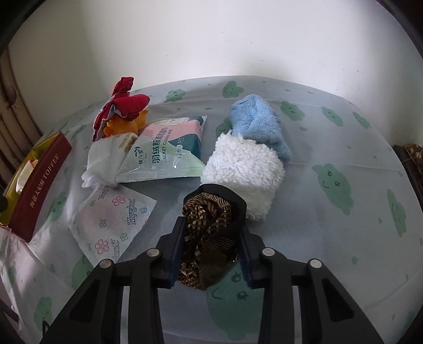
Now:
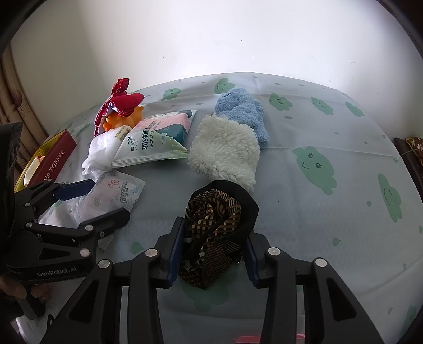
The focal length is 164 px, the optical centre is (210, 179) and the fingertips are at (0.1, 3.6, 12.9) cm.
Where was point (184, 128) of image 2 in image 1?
[198, 138]
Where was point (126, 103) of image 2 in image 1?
[130, 107]
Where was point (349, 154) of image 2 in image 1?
[362, 171]
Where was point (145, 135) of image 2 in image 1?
[156, 147]
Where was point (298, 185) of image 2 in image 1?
[321, 206]
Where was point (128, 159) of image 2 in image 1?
[136, 174]
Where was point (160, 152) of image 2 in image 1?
[176, 168]
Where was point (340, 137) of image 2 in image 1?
[353, 151]
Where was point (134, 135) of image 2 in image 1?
[142, 145]
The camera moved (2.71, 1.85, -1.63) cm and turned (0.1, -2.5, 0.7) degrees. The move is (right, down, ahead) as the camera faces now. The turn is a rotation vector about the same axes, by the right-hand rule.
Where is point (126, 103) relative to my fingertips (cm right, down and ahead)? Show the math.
In image 1: (130, 107)
Lens distortion: too large to triangulate
Depth ~ 19.2 cm
Right of the camera ~ -12.0 cm
Down from the camera ~ -10.7 cm
From the fingertips = (right, down, depth) - fingertips = (-12.0, -10.7, 19.2) - (0.1, 3.6, 12.9) = (-12.1, -14.3, 6.3) cm
Is that point where the fingertips would close? no
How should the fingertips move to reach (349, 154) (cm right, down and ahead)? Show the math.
In image 1: (362, 171)
Lens distortion: too large to triangulate
Depth ~ 15.3 cm
Right of the camera ~ 18.0 cm
Down from the camera ~ -3.2 cm
From the fingertips = (right, down, depth) - fingertips = (18.0, -3.2, 15.3) - (0.1, 3.6, 12.9) = (17.9, -6.8, 2.4) cm
Is that point where the fingertips would close? no
